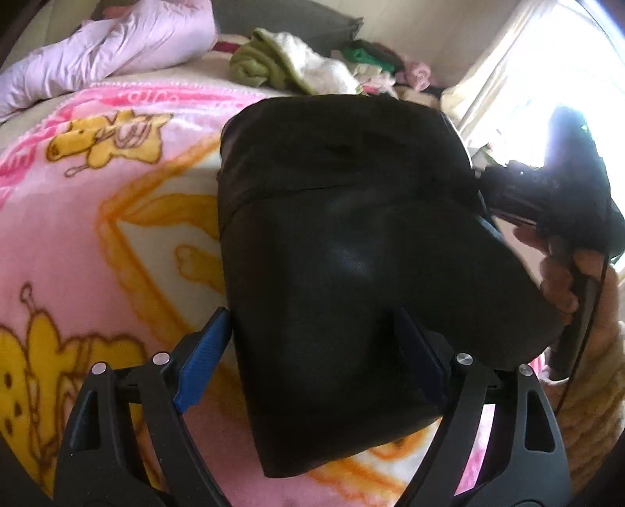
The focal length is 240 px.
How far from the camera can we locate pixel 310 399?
0.301ft

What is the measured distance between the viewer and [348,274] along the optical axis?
12.2cm

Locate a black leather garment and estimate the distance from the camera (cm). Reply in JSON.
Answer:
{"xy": [344, 242], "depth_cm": 13.1}

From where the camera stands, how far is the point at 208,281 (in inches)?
7.19

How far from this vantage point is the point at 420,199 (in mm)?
151

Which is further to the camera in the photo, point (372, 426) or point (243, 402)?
point (243, 402)

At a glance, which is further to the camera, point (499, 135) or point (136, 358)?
point (499, 135)

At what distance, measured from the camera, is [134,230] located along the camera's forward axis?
175 mm

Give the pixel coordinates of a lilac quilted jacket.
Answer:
[117, 43]

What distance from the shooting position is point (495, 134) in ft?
4.706

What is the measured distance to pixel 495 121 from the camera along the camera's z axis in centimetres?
129.4

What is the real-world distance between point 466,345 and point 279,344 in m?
0.100

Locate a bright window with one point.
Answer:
(566,78)

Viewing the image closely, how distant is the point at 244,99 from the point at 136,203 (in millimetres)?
419

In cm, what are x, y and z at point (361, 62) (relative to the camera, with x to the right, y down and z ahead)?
(32.9, -125.0, 123.8)

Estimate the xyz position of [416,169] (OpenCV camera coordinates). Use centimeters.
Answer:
(7.5, -5.7, 15.5)

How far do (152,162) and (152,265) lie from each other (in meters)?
0.157

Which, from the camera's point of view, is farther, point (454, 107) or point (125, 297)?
point (454, 107)

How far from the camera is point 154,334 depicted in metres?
0.135

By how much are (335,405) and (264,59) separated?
88.0cm
